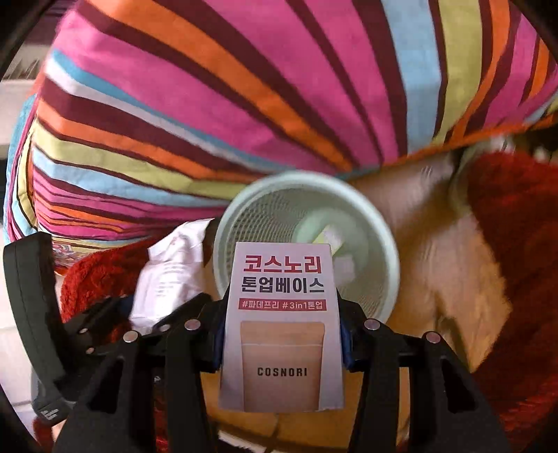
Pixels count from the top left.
Less than 0.13 m from the camera: is that where the spot at <461, 197> is? (yes/no)
no

What's the depth to the spot at <145, 175>? (in meters) Number only.
0.163

Depth of the spot at <284, 55> from the viewer? (in meters) Number only.
0.081

From this vantage point, how far off is the spot at <417, 335>? (in meters) Number only.
0.382

Checking: how far is the spot at <448, 278> from the spot at <461, 197>? (in meters) Number only.
0.176

How far away does the spot at <291, 356> sit from the point where this was shot? (in meters) Number only.
0.071

